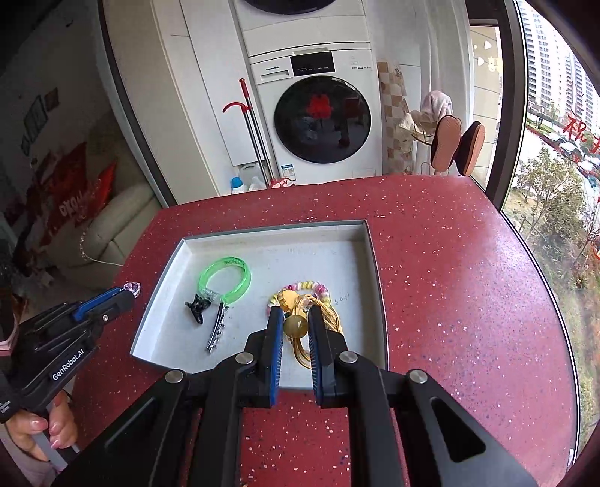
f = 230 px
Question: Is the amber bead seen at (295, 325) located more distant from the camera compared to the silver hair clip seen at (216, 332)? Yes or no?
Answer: No

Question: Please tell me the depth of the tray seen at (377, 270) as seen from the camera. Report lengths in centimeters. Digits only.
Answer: 23.7

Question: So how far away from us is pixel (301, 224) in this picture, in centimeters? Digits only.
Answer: 31.6

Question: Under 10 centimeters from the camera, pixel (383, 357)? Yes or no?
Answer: No

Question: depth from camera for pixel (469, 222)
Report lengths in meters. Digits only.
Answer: 0.298

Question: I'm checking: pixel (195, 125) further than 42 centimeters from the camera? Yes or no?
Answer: Yes

